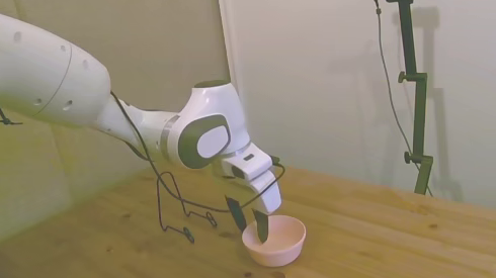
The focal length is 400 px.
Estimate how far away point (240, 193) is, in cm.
78.6
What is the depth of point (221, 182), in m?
0.830
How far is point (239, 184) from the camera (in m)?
0.780
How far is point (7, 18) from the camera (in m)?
0.455
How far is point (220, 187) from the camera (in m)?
0.842
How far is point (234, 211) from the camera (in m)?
0.855
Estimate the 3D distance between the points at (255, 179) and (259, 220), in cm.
11.4
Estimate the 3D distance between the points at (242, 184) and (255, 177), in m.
0.056
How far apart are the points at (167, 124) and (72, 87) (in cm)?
21.0
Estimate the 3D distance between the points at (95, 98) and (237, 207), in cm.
44.3
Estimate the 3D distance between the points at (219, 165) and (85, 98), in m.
0.312
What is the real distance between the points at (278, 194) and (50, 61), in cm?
45.3
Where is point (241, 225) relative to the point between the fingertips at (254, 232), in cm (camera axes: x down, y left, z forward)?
-0.7, 2.9, 2.1
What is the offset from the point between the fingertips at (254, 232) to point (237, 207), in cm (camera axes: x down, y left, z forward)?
-5.0, 3.7, 0.8
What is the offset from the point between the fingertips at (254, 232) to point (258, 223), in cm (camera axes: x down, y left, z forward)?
-3.4, -0.9, -5.4
